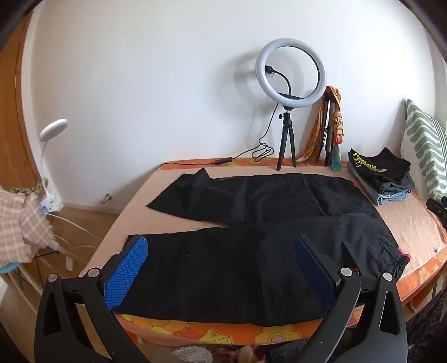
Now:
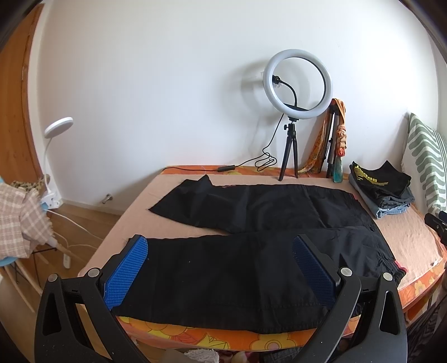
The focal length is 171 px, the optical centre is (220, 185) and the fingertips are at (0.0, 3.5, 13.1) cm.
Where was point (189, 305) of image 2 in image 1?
[190, 300]
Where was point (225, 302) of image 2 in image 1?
[226, 295]
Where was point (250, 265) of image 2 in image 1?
[250, 256]
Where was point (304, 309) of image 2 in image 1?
[307, 299]
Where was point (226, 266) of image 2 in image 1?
[227, 258]
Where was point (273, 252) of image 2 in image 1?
[273, 243]
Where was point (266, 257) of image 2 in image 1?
[267, 248]
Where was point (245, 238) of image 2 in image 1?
[245, 230]
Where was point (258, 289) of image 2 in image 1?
[259, 281]
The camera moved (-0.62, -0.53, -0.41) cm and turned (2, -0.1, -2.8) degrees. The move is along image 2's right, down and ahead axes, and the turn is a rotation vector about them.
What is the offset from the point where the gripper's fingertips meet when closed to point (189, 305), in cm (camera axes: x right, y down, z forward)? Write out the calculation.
Match in image 1: (190, 300)
Lens distortion: too large to triangulate
Depth by eye ~ 22.0 cm
Right of the camera ~ -4.9 cm
Down from the camera ~ 19.1 cm
Offset = (right, down, depth) - fingertips = (-4.9, 19.1, 22.0) - (0.0, 3.5, 13.1) = (-4.9, 15.6, 8.9) cm
If I closed now, would that point be between the fingertips? no
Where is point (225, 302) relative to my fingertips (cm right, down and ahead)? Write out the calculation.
Match in image 1: (226, 295)
Lens distortion: too large to triangulate
Depth by eye ~ 22.5 cm
Right of the camera ~ 0.8 cm
Down from the camera ~ 18.4 cm
Offset = (right, down, depth) - fingertips = (0.8, 18.4, 22.5) - (0.0, 3.5, 13.1) = (0.8, 14.9, 9.4) cm
If I closed now, would that point be between the fingertips? no
